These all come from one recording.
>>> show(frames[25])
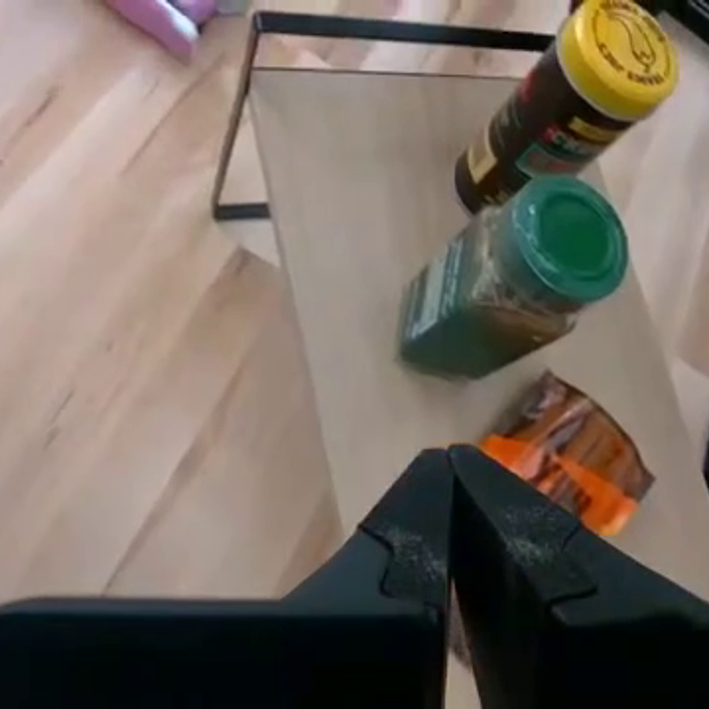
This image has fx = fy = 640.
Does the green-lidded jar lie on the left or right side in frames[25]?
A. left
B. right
B. right

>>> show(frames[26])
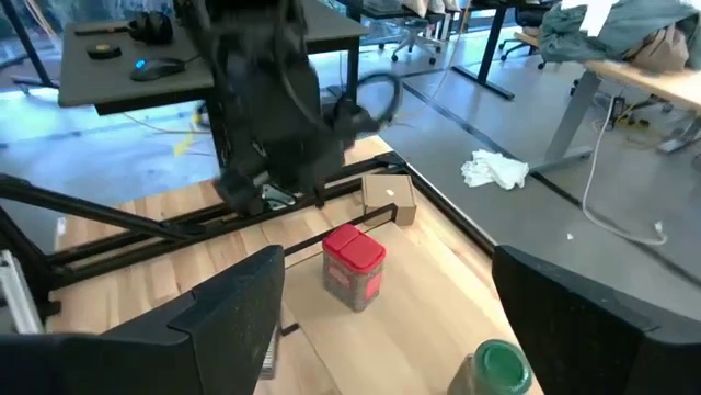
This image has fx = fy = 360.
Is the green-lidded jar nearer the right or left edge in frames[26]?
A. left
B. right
B. right

